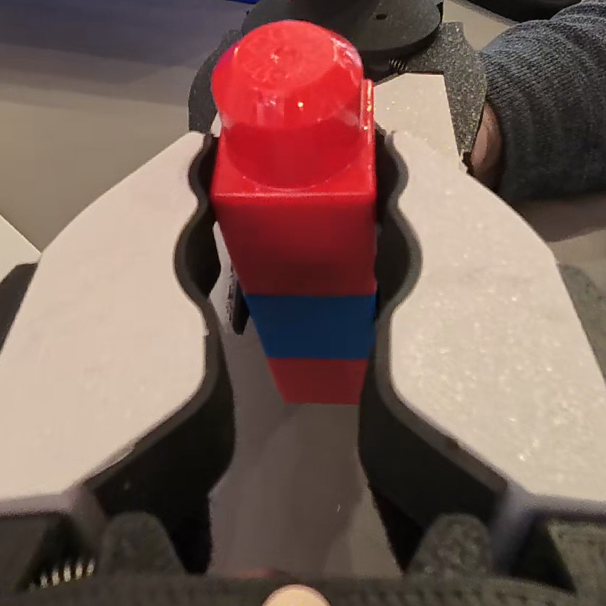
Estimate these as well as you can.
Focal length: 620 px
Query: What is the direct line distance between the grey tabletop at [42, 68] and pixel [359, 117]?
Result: Around 29.9 centimetres.
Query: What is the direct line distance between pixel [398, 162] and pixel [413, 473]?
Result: Around 6.1 centimetres.
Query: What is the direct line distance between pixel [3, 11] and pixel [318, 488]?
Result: Around 33.2 centimetres.
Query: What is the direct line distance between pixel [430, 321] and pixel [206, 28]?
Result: Around 36.4 centimetres.
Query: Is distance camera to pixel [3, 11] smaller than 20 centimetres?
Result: No.
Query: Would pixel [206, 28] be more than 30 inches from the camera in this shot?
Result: No.
